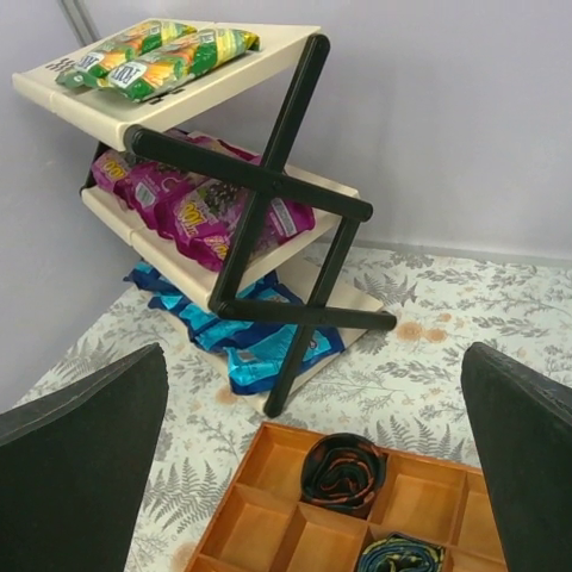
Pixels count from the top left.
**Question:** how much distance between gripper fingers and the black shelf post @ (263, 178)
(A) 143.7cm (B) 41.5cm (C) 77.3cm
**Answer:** (B)

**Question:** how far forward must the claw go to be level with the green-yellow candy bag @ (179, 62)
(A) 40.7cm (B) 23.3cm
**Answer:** (A)

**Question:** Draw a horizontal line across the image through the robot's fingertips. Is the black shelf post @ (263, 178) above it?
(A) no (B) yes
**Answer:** (B)

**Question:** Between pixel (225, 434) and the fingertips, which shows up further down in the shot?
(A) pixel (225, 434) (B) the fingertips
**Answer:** (A)

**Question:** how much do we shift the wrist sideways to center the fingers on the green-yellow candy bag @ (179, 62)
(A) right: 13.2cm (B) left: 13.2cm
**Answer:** (B)

